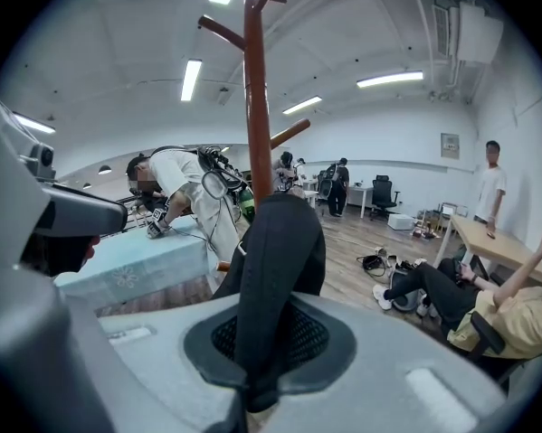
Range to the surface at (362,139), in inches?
117.7 inches
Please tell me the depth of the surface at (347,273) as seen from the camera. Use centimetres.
139.3 centimetres
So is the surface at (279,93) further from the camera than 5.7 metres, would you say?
no
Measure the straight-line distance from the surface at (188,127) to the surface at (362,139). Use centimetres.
465.4 centimetres
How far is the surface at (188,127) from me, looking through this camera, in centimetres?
299.4 centimetres
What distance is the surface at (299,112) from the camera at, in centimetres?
373.1 centimetres
